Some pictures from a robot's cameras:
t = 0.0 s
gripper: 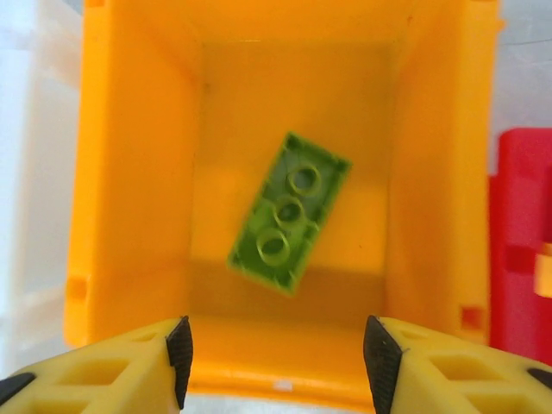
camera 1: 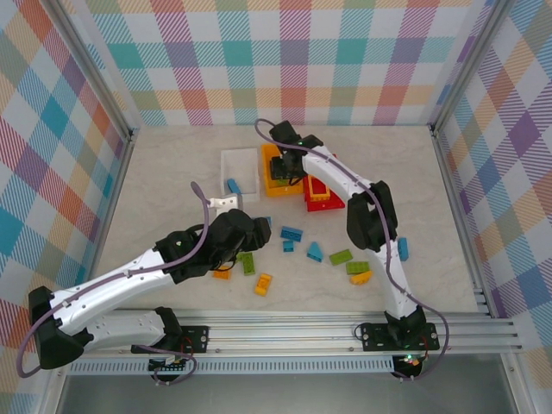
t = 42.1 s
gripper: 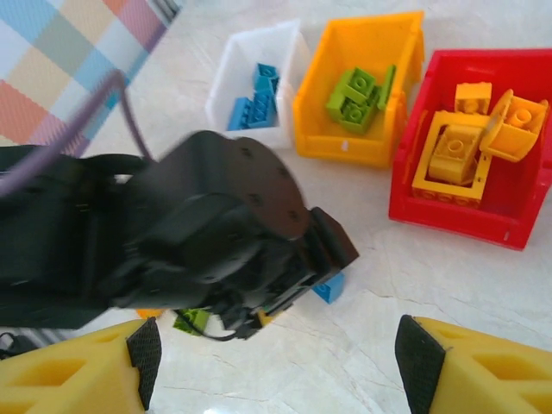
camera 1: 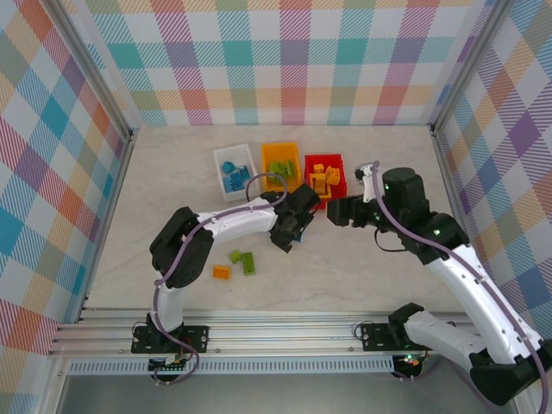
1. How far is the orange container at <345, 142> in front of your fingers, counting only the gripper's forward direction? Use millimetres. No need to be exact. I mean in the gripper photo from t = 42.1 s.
323 mm
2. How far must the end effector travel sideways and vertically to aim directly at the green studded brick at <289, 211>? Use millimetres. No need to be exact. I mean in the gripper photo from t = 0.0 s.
Right by 6 mm, then up by 6 mm
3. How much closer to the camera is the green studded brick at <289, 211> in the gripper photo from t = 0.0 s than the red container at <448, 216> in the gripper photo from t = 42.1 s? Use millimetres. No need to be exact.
168 mm
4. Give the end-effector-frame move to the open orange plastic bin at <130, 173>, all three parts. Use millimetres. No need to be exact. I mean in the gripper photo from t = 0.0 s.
Left by 51 mm, then up by 31 mm, then forward by 43 mm
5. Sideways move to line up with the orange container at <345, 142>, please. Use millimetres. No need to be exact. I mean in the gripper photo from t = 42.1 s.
Right by 83 mm
